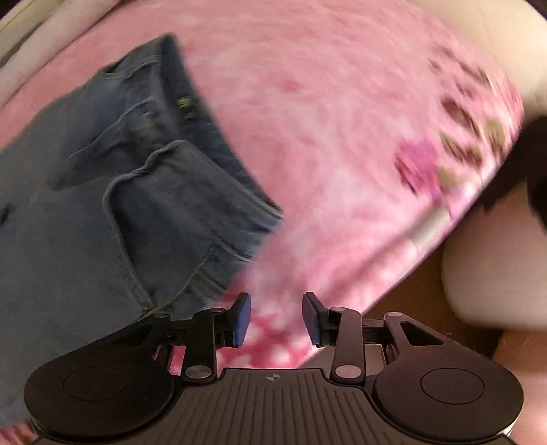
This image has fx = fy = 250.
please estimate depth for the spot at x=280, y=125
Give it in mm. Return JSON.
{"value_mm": 224}
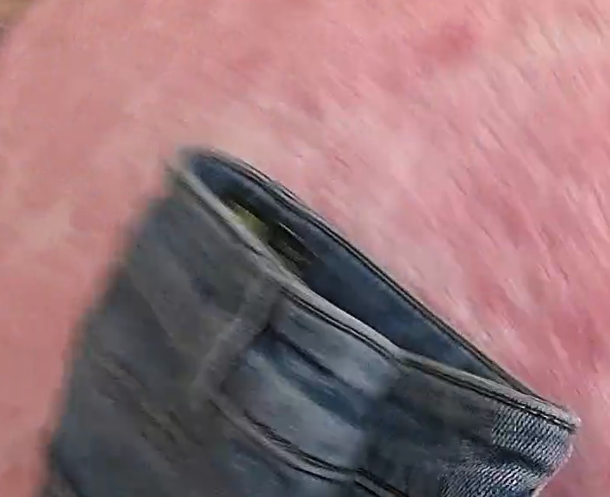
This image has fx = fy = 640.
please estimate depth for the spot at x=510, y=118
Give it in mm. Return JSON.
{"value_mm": 222}
